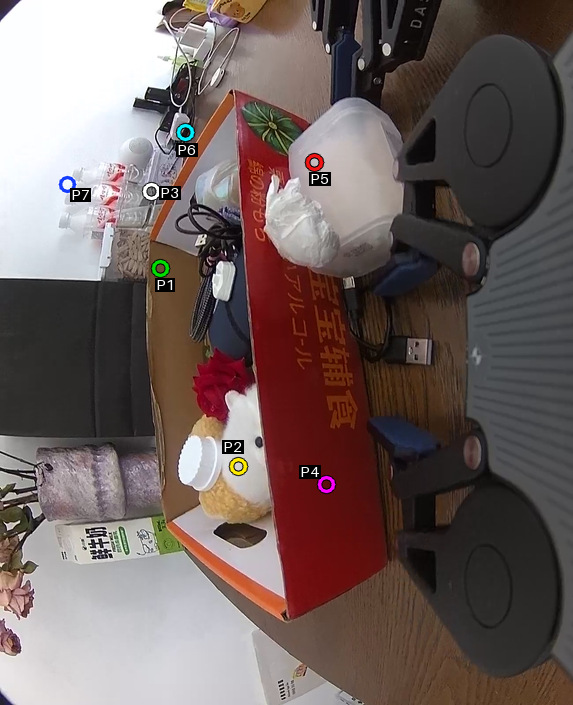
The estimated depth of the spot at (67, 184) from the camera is 51.8 centimeters.
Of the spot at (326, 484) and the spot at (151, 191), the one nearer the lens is the spot at (326, 484).
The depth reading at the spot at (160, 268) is 35.3 centimeters.
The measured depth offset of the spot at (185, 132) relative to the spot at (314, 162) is 39.0 centimeters.
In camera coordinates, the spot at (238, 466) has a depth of 20.1 centimeters.
